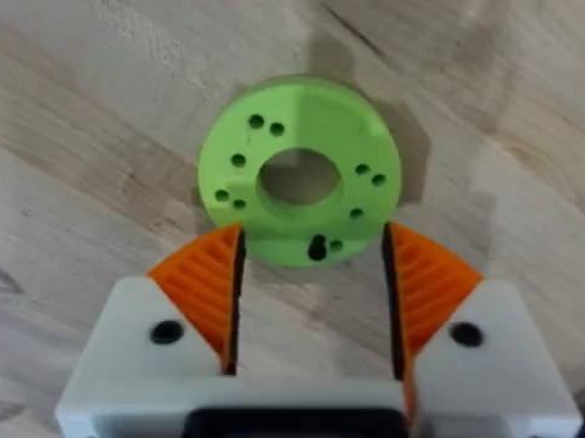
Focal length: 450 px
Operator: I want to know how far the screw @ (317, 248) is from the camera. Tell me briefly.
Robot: Its depth is about 20.9 centimeters.
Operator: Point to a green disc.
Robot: (230, 158)
